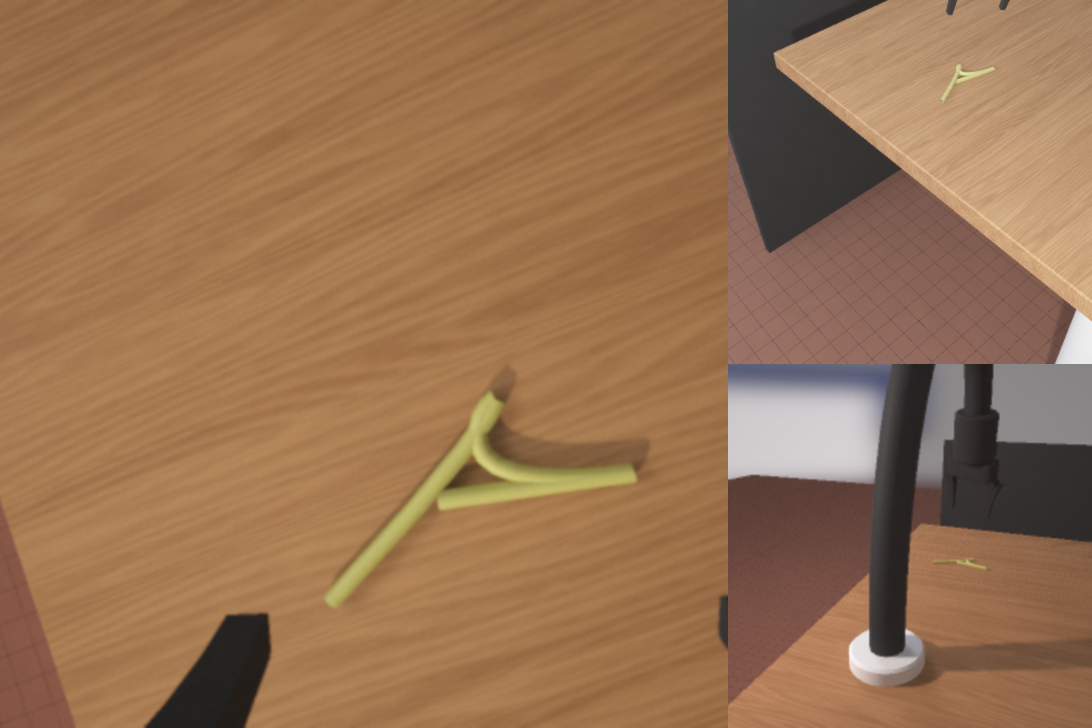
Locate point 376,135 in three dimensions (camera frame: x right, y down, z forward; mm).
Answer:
(4, -78, 217)

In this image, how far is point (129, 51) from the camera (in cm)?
23.9

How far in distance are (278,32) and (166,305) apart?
103 mm

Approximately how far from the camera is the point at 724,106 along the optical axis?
19.2 cm

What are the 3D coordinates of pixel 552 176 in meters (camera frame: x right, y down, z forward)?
(0.062, -0.062, 0.203)

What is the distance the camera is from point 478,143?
0.209 meters

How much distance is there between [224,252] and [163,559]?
0.351 ft

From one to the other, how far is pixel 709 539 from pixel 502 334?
9.1 cm

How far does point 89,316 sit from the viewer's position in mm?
237

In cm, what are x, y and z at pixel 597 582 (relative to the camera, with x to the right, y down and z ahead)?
(7.4, 6.9, 19.4)

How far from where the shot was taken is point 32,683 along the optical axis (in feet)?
3.640

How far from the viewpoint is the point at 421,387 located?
20.9cm

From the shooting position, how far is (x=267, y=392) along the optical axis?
22.1 cm

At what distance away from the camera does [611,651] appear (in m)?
0.192

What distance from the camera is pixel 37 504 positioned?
0.237 metres
